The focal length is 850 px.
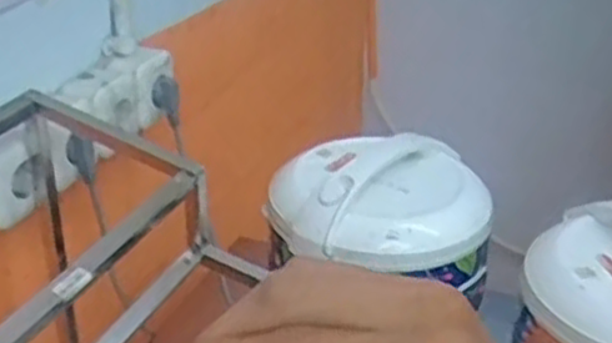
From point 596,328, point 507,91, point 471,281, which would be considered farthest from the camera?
point 507,91

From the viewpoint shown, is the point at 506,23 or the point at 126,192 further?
the point at 506,23

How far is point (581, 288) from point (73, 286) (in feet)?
1.522

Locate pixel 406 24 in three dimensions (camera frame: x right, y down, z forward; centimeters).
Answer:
(22.9, -33.5, 193.7)

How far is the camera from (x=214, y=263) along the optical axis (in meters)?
0.780

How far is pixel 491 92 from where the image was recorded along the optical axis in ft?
6.529

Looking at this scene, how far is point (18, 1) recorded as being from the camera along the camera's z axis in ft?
2.740

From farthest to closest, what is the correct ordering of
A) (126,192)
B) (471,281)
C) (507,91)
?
(507,91) > (126,192) > (471,281)

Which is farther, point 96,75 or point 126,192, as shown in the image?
point 126,192

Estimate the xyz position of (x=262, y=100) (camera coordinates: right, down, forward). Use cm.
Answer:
(-7.8, -12.8, 153.3)

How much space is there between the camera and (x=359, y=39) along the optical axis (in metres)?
1.904

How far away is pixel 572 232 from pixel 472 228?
0.101 metres

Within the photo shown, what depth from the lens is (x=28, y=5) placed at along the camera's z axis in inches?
33.47

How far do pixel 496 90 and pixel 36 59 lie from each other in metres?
1.320

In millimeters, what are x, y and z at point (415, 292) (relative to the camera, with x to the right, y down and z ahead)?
(34, 38, 264)

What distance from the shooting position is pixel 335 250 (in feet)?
2.871

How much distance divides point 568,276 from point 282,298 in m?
0.609

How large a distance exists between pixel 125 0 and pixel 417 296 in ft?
2.696

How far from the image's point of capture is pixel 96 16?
3.169ft

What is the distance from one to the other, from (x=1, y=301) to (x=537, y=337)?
56.3 cm

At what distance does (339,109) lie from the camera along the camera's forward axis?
71.56 inches

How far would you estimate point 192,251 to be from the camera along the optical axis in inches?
30.39

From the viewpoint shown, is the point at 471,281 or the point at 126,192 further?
the point at 126,192
